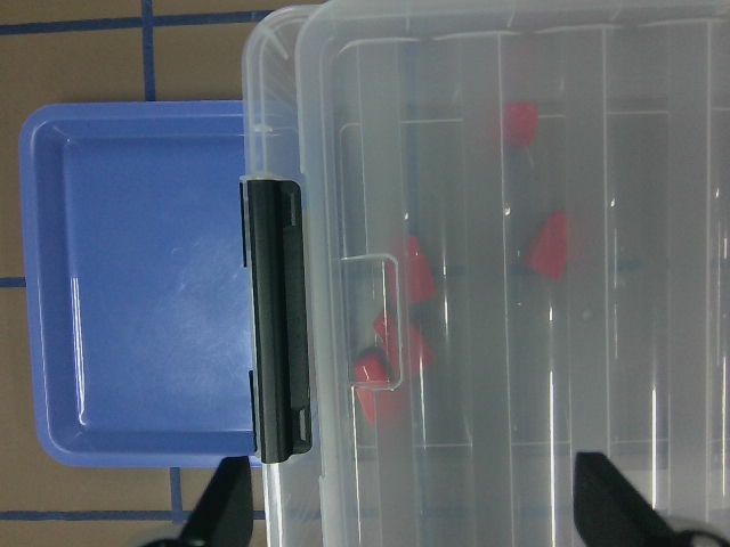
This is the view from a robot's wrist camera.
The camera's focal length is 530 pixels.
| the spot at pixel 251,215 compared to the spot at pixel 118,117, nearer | spot at pixel 251,215 |
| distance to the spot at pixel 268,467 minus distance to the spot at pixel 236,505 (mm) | 179 |
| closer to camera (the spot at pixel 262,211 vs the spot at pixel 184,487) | spot at pixel 262,211 |
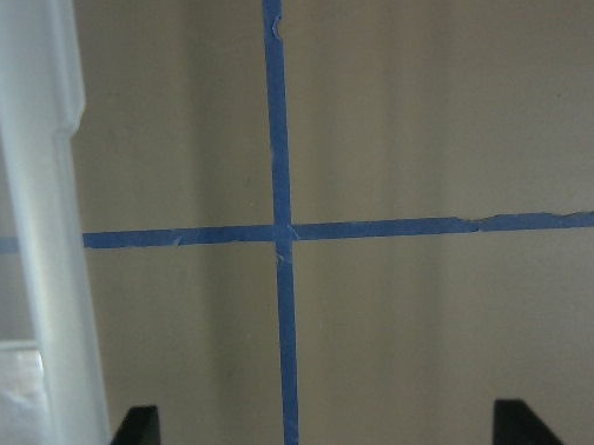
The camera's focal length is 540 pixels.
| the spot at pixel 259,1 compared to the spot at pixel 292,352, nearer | spot at pixel 259,1 |
